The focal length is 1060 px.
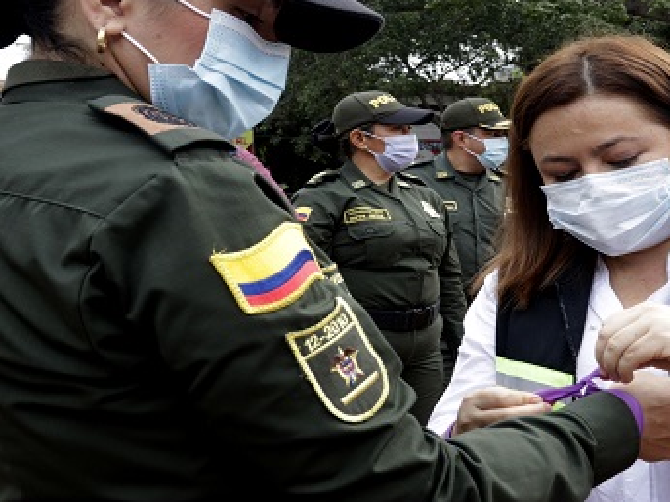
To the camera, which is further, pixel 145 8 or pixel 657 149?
pixel 657 149

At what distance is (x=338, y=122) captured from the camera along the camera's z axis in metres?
5.39

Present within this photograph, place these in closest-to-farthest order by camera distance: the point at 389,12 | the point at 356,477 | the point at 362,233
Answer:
the point at 356,477, the point at 362,233, the point at 389,12

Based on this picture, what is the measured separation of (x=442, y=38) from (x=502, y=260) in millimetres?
14339

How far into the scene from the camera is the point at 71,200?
1.11 m

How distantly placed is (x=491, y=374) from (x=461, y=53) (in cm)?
1556

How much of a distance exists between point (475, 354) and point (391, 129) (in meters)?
3.48

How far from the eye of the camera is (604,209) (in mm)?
1697

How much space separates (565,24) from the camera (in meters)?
13.5

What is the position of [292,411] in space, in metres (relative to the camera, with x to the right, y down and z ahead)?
(-0.04, 0.16, 1.06)

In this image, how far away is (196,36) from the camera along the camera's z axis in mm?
1324

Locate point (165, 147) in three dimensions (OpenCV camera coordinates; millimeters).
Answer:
(-172, -106, 1103)

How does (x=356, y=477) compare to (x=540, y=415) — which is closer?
(x=356, y=477)

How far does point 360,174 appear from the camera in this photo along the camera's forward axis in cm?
526

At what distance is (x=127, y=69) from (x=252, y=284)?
1.36 ft

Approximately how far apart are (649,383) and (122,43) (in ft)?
2.67

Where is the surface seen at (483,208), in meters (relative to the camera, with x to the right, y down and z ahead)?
(0.89, -0.26, 6.32)

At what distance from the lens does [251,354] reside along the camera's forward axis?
1049 mm

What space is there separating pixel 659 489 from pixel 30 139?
104 cm

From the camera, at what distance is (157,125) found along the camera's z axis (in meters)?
1.16

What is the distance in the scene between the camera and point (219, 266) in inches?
41.2

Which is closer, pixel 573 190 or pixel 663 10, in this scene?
pixel 573 190

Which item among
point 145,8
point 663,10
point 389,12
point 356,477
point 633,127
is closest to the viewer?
point 356,477
